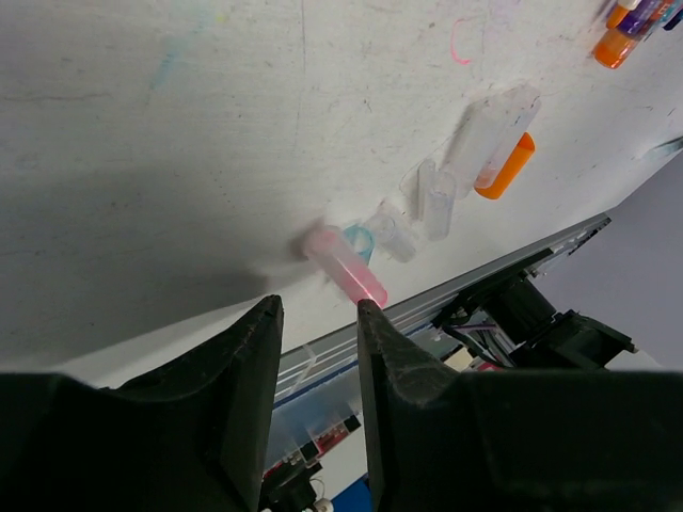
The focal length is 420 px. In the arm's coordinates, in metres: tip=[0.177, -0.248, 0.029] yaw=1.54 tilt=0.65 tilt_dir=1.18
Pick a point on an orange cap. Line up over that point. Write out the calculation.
Orange cap: at (507, 169)
Where the gripper would land: (294, 274)
Error right in the image ≈ 0.097 m
Error up in the image ≈ 0.005 m
Image right, in the arm's axes = (cos(yaw), sin(yaw)) = (cos(1.54), sin(1.54)) = (0.031, 1.000)
Image up, in the arm's axes = (-sin(yaw), cos(yaw)) = (-1.000, 0.031)
Move = error right × image right + error up × image up = 0.097 × (0.031, 1.000) + 0.005 × (-1.000, 0.031) = (-0.002, 0.097) m
Goal = tip + move = (0.177, -0.248) + (-0.002, 0.097) = (0.175, -0.151) m
Distance to move = √((-0.002)² + 0.097²) = 0.097 m
Lined up before the move (within 0.02 m)? 0.097 ≥ 0.02, so no
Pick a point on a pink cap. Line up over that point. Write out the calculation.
Pink cap: at (344, 267)
Where the gripper would land: (294, 274)
Error right in the image ≈ 0.012 m
Error up in the image ≈ 0.017 m
Image right, in the arm's axes = (cos(yaw), sin(yaw)) = (cos(1.54), sin(1.54)) = (0.031, 1.000)
Image up, in the arm's axes = (-sin(yaw), cos(yaw)) = (-1.000, 0.031)
Move = error right × image right + error up × image up = 0.012 × (0.031, 1.000) + 0.017 × (-1.000, 0.031) = (-0.017, 0.013) m
Goal = tip + move = (0.177, -0.248) + (-0.017, 0.013) = (0.160, -0.235) m
Distance to move = √((-0.017)² + 0.013²) = 0.021 m
Lined up before the move (within 0.02 m)? 0.021 ≥ 0.02, so no
